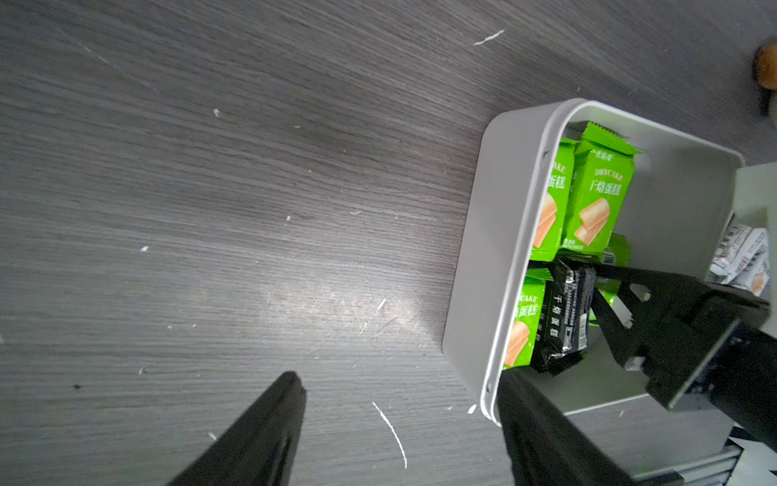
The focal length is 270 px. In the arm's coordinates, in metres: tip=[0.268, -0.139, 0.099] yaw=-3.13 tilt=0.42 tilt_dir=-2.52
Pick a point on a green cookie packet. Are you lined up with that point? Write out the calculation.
Green cookie packet: at (532, 292)
Where the gripper would land: (344, 289)
Offset right in the picture: about 0.118 m
Offset up in the picture: about -0.005 m
Picture right, in the arm's axes = (cos(yaw), sin(yaw)) = (cos(-3.13), sin(-3.13)) = (-1.000, -0.012)
Picture up, in the arm's axes = (-sin(yaw), cos(yaw)) = (0.012, -1.000)
Move = offset right * picture right + offset up * picture up = 0.118 * (-1.000, -0.012) + (-0.005) * (0.012, -1.000) = (-0.118, 0.004) m
New position = tip + move = (0.268, -0.139) + (-0.118, 0.004) = (0.150, -0.135) m
Length of the move = sqrt((-0.118)^2 + 0.004^2) = 0.118 m
Lined up (within 0.02 m)? 0.118 >= 0.02, so no
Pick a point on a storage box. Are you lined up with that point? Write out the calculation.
Storage box: at (681, 201)
Where the gripper would land: (344, 289)
Offset right in the picture: about 0.268 m
Offset up in the picture: about 0.044 m
Picture right, in the arm's axes = (cos(yaw), sin(yaw)) = (cos(-3.13), sin(-3.13)) = (-1.000, -0.012)
Picture up, in the arm's axes = (-sin(yaw), cos(yaw)) = (0.012, -1.000)
Move = offset right * picture right + offset up * picture up = 0.268 * (-1.000, -0.012) + 0.044 * (0.012, -1.000) = (-0.267, -0.047) m
New position = tip + move = (0.268, -0.139) + (-0.267, -0.047) = (0.001, -0.186) m
Length of the move = sqrt((-0.267)^2 + (-0.047)^2) = 0.271 m
Lined up (within 0.02 m)? 0.271 >= 0.02, so no
